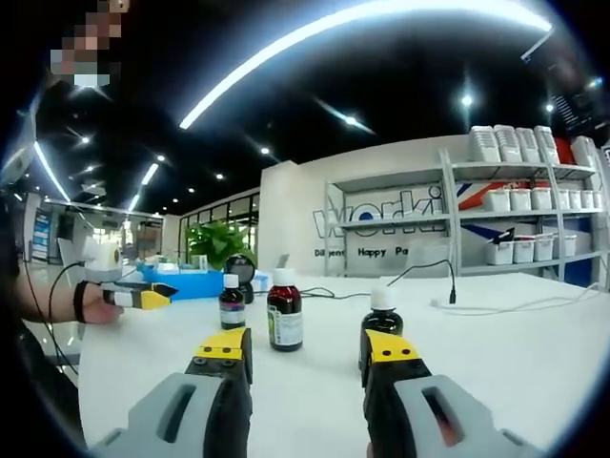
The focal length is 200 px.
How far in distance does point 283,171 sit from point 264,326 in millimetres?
3415

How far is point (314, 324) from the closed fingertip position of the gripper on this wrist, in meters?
0.26

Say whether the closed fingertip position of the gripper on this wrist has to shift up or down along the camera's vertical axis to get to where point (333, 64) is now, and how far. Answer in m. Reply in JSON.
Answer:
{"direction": "up", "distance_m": 1.877}

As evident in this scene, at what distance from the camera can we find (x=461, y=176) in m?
1.88

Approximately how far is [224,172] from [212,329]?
4.52 metres

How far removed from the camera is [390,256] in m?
2.55

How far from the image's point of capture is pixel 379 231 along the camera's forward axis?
2.66 metres

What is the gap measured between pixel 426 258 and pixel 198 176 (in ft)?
16.06

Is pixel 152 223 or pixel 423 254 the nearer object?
pixel 423 254

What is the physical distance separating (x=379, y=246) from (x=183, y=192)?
5462 mm

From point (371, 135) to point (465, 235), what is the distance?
6.618ft

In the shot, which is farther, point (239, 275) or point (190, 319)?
point (239, 275)

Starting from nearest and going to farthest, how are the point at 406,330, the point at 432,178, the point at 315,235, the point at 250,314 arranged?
the point at 406,330, the point at 250,314, the point at 432,178, the point at 315,235

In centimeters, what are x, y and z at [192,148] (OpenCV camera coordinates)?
(-227.2, -163.8, 304.0)

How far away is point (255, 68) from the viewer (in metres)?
1.39

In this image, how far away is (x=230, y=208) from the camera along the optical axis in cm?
532.5

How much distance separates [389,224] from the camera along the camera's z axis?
235.0 centimetres

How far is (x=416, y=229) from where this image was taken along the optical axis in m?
2.38

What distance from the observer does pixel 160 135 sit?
2.42 m

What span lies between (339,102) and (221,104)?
5.217 feet

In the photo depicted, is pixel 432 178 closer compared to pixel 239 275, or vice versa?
pixel 239 275

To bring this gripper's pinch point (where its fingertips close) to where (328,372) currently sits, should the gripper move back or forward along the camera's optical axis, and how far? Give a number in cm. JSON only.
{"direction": "forward", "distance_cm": 6.4}

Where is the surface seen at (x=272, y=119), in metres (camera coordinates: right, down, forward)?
(-0.603, -1.701, 2.576)

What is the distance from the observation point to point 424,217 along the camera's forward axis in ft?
6.07

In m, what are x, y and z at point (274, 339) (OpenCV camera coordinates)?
(-0.053, 0.141, 0.246)

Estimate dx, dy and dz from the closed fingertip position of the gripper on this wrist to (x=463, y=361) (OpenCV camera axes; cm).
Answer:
(17.0, 9.6, 2.8)

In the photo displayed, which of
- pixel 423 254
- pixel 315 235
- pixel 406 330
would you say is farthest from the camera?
pixel 315 235
